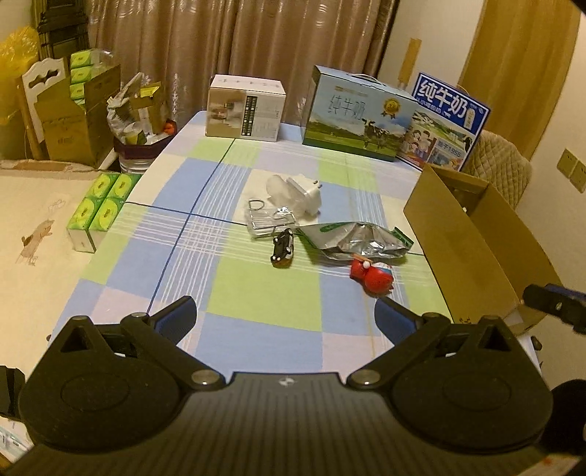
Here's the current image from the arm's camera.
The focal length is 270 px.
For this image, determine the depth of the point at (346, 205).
53.7 centimeters
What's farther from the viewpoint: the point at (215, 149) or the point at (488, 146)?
the point at (488, 146)
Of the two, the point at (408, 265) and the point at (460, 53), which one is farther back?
the point at (460, 53)
